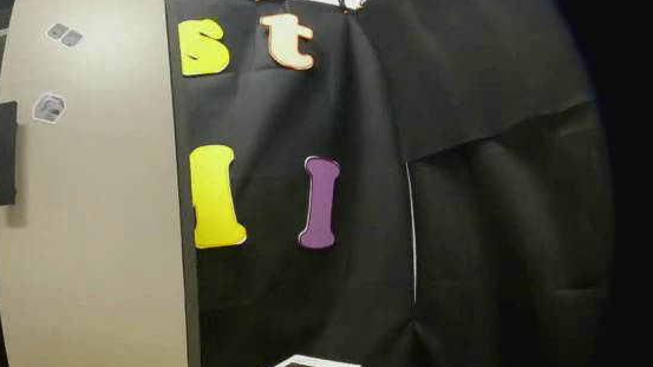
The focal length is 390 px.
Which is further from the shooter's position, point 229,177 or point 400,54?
point 400,54

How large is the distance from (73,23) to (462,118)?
1033 millimetres

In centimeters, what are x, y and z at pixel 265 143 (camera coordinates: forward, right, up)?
(105.3, -16.9, 12.8)

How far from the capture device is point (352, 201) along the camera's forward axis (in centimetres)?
118.3

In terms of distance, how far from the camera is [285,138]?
43.41 inches

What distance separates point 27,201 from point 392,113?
1223 mm

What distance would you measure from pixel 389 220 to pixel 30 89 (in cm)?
109.5

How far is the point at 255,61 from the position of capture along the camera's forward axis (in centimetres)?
112.3

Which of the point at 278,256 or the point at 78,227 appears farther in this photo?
the point at 278,256

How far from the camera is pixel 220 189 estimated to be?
95.4 cm

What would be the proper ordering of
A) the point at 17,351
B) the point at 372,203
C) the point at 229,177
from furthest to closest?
the point at 372,203, the point at 229,177, the point at 17,351

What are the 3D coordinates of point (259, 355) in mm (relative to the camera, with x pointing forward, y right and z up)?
(962, -161, -555)

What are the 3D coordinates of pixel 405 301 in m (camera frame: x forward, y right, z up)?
(1.224, 0.300, -0.429)

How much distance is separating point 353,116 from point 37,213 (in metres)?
1.086

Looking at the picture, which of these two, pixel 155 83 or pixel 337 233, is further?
pixel 337 233

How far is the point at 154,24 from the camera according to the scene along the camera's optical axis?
401 mm

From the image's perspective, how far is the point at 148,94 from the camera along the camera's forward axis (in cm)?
37.4

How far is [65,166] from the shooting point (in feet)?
1.055

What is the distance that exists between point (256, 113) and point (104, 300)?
0.836m

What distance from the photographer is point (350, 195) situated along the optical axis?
118.2 centimetres

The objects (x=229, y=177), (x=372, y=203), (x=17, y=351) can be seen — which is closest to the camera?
(x=17, y=351)

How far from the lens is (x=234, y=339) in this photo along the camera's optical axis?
931mm

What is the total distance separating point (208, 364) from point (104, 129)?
84.1 centimetres
